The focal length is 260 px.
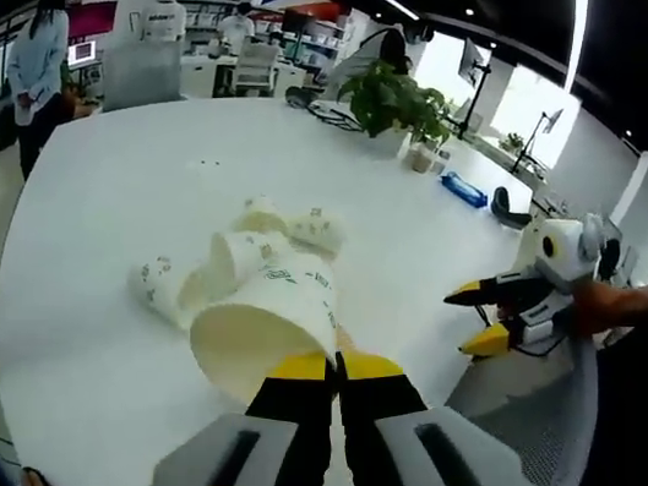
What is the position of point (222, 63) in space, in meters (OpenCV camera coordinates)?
(-1.114, -1.913, 2.141)

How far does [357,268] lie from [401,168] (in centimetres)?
52.0

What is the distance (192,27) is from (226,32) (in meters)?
1.043

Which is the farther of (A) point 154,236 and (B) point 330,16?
(B) point 330,16

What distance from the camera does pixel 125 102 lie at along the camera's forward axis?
91.3 cm

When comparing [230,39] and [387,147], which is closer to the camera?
[387,147]

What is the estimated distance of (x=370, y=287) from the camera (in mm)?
378

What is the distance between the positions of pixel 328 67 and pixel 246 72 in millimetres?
3371

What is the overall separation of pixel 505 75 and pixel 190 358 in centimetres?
643.2

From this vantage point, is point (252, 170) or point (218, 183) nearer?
point (218, 183)

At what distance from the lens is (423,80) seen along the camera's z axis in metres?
4.704

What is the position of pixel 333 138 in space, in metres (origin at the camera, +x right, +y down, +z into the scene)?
(0.032, -0.351, 0.829)

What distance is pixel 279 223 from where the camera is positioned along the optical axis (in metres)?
0.338

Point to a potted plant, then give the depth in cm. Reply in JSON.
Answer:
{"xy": [396, 105], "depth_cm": 66.7}

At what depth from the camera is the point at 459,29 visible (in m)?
3.692

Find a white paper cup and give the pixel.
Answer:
[261,327]

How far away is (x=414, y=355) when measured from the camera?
30.4cm

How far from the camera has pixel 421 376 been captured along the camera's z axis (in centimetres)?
28.2

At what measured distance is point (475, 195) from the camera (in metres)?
0.738
